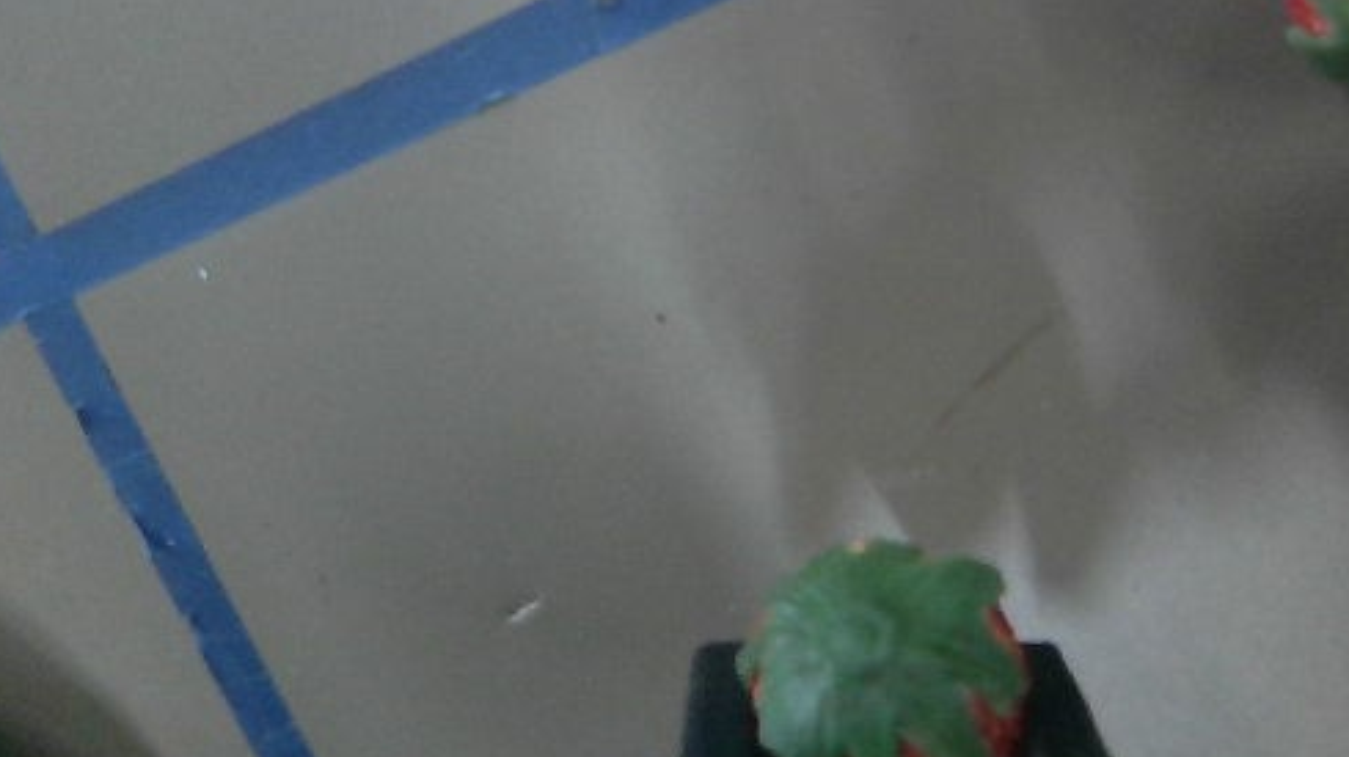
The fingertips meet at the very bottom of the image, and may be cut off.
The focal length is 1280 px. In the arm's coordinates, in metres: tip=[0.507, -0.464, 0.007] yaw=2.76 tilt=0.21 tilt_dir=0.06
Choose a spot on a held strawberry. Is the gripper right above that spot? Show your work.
Held strawberry: pixel (879, 700)
Where the gripper would land: (877, 723)
Gap right in the image ~ 0.004 m
Gap up in the image ~ 0.020 m
Image right, in the arm's axes = (cos(yaw), sin(yaw)) = (cos(2.76), sin(2.76)) = (-0.928, 0.372)
Image up, in the arm's axes = (-sin(yaw), cos(yaw)) = (-0.372, -0.928)
Move = gap right * image right + gap up * image up = 0.004 * (-0.928, 0.372) + 0.020 * (-0.372, -0.928) = (-0.011, -0.017) m
Target = tip + move = (0.507, -0.464) + (-0.011, -0.017) = (0.496, -0.481) m
Length of the move = sqrt((-0.011)**2 + (-0.017)**2) = 0.02025 m
Lined up (within 0.02 m)? 0.02025 >= 0.02, so no
